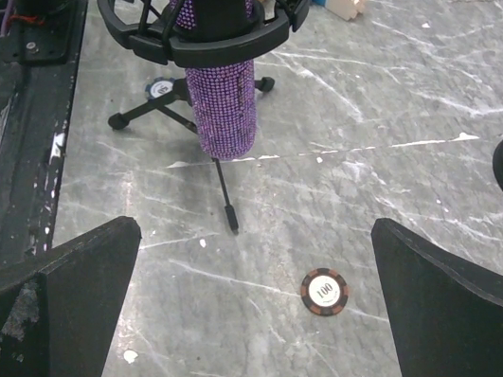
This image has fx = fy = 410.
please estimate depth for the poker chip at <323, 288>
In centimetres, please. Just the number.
34.8
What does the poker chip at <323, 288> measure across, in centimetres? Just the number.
4.0
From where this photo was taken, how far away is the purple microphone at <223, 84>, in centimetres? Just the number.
22.0
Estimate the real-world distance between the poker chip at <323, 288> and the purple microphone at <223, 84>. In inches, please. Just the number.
8.1
